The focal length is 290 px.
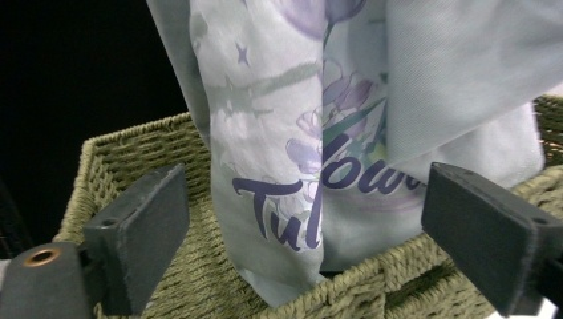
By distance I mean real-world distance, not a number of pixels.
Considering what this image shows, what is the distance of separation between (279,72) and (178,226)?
0.061 meters

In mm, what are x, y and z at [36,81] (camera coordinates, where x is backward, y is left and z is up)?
(-508, 434, 138)

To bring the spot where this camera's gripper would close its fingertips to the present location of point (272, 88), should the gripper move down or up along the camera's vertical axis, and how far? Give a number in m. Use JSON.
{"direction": "up", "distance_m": 0.032}

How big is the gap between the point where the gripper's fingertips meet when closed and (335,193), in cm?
3.6

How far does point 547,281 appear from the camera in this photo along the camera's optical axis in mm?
61

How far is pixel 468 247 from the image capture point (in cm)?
7.7

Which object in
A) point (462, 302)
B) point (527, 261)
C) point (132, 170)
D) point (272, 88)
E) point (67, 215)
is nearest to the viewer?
point (527, 261)

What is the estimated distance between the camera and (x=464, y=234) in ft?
0.259

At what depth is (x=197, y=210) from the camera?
342mm

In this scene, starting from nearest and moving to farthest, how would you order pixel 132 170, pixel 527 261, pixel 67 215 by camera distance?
pixel 527 261
pixel 67 215
pixel 132 170

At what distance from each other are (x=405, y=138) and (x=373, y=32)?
4.7 cm

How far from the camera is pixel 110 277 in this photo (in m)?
0.062

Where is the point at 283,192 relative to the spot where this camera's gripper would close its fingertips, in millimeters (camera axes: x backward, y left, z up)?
(-2, 8, -6)

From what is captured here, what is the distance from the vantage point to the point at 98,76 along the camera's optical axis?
1.843 feet

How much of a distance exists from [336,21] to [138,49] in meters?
0.603

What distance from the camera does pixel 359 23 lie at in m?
0.115

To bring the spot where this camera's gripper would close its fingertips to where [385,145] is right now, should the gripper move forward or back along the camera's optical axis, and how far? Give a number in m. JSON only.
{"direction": "forward", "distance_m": 0.022}

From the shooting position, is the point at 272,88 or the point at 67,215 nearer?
the point at 272,88

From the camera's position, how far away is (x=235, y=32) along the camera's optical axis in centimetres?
10.2

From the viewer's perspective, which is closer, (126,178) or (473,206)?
(473,206)

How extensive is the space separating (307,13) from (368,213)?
0.317 ft

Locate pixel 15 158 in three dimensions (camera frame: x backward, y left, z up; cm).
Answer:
(-50.5, 46.8, 0.1)

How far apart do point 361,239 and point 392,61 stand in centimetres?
8.6

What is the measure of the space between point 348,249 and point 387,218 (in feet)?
0.081

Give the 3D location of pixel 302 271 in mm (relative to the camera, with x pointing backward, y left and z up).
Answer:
(-124, -9, -48)

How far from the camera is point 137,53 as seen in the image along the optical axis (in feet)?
1.954

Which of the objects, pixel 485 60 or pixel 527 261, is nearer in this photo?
pixel 527 261
